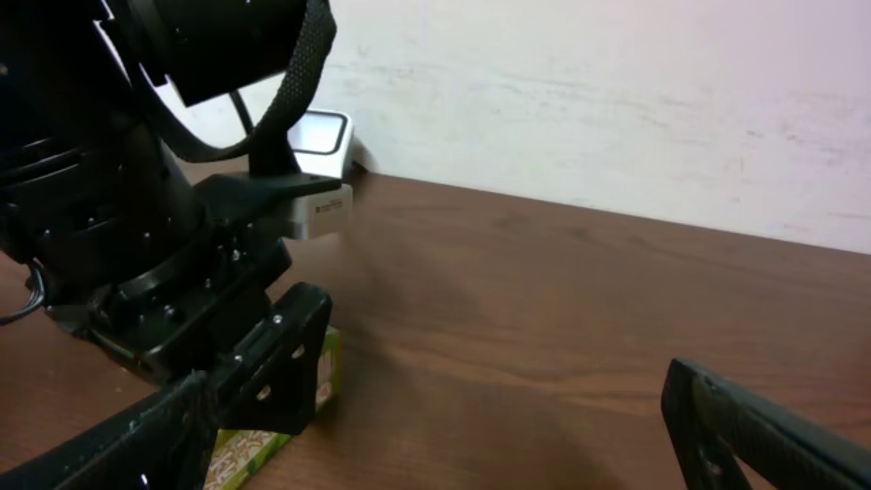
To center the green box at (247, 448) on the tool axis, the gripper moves 0.09m left and 0.12m down.
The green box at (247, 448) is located 0.17m from the end effector's fingertips.
